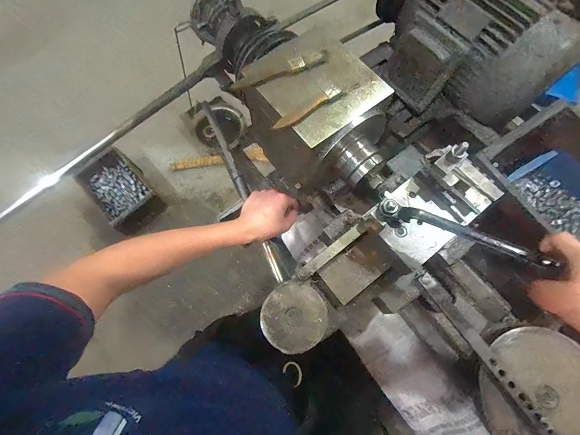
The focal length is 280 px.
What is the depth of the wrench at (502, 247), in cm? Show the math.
Edge pixels: (375, 210), (560, 274)
True size across the view ≈ 25.7 cm
Apparent size = √((560 − 375)² + (274 − 210)²) = 196 px
Distance from the camera = focal length × true size / apparent size = 280 × 25.7 / 196 = 36.7 cm
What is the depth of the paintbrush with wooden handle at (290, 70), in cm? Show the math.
Edge pixels: (228, 91), (326, 54)
True size across the view ≈ 15.2 cm
Apparent size = √((326 − 228)² + (91 − 54)²) = 105 px
Distance from the camera = focal length × true size / apparent size = 280 × 15.2 / 105 = 40.5 cm
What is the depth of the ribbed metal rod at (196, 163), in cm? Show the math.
Edge pixels: (169, 167), (222, 159)
True size across the view ≈ 28.1 cm
Apparent size = √((222 − 169)² + (167 − 159)²) = 54 px
Distance from the camera = focal length × true size / apparent size = 280 × 28.1 / 54 = 145.7 cm
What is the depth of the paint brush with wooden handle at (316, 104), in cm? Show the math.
Edge pixels: (275, 129), (339, 89)
True size across the view ≈ 10.5 cm
Apparent size = √((339 − 275)² + (129 − 89)²) = 75 px
Distance from the camera = focal length × true size / apparent size = 280 × 10.5 / 75 = 39.2 cm
